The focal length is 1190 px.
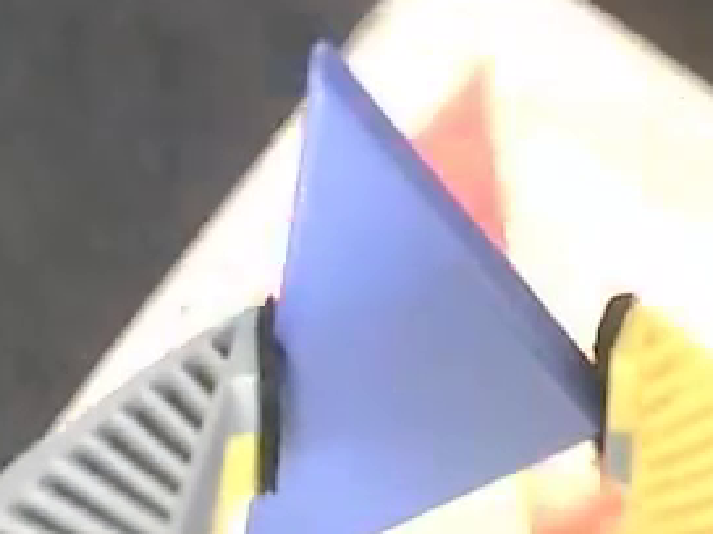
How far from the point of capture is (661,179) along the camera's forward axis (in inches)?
6.88

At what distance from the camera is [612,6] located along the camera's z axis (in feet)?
0.53

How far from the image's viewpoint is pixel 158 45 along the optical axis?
16.9 cm

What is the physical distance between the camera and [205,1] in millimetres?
164

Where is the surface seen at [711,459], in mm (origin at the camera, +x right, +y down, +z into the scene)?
(30, 16, 103)

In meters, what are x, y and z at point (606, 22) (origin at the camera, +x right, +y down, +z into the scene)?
(0.035, -0.034, 0.163)

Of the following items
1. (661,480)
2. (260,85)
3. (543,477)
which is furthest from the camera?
(543,477)

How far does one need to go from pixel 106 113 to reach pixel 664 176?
0.272 feet

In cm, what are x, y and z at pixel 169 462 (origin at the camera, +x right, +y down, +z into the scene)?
(-1.6, 1.7, 10.4)

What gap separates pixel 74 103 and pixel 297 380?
2.84 inches

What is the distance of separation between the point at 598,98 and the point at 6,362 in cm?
10.7

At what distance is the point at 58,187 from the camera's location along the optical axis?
0.18 m

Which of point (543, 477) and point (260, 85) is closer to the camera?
point (260, 85)

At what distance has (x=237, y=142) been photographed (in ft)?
0.58

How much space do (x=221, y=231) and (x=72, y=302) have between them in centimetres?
3.1

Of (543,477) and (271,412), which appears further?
(543,477)

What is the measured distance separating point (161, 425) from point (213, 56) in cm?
7.5

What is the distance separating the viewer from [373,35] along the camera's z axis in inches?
6.46

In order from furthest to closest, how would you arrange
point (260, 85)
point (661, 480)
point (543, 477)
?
point (543, 477), point (260, 85), point (661, 480)

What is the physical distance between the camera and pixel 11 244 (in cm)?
18.9

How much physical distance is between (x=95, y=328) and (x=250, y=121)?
0.156 feet

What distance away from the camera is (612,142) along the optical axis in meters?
0.17
